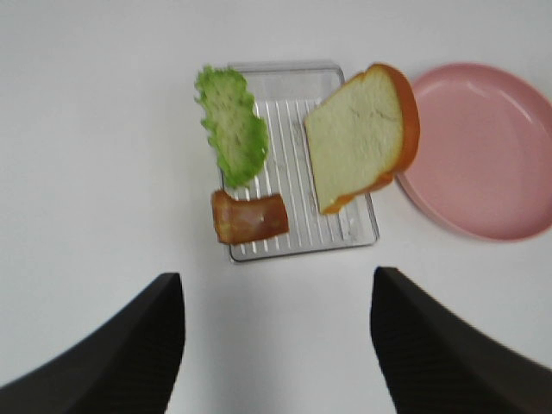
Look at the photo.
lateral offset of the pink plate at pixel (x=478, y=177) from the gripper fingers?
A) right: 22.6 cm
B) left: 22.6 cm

A) right: 22.6 cm

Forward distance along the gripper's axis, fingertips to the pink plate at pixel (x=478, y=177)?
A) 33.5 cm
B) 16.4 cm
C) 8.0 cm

A) 33.5 cm

